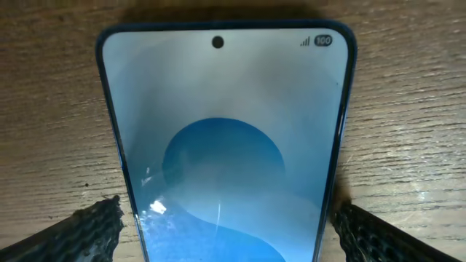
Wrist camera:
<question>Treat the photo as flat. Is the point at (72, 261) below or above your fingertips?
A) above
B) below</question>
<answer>B</answer>
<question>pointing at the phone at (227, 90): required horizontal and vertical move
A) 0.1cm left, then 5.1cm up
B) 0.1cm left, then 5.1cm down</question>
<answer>A</answer>
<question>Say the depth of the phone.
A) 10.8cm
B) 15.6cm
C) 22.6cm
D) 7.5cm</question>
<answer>D</answer>
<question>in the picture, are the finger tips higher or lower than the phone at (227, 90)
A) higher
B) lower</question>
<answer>B</answer>
